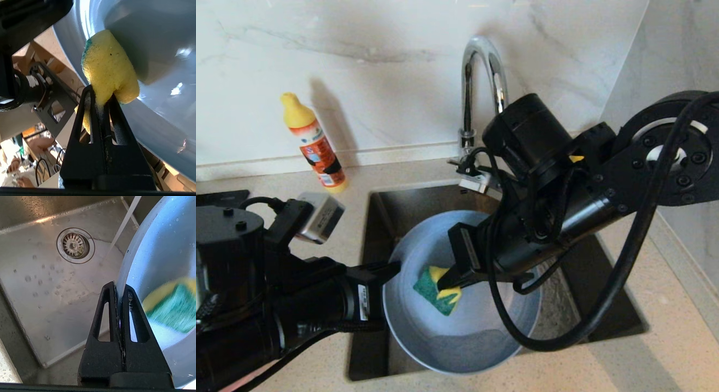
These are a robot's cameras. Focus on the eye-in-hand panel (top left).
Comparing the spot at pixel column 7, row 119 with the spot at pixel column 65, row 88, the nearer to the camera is the spot at pixel column 65, row 88.
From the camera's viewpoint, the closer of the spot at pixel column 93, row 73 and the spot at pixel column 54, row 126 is the spot at pixel column 93, row 73.
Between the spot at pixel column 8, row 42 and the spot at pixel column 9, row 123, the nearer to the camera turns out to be the spot at pixel column 8, row 42.
